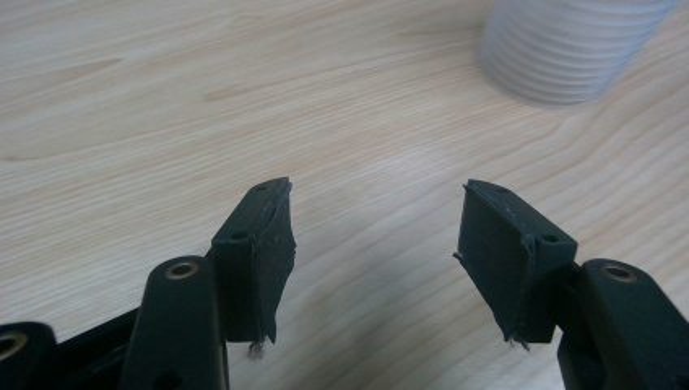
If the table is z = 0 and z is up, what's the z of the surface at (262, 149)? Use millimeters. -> 0
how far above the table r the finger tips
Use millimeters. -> 24
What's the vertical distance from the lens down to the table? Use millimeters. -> 124
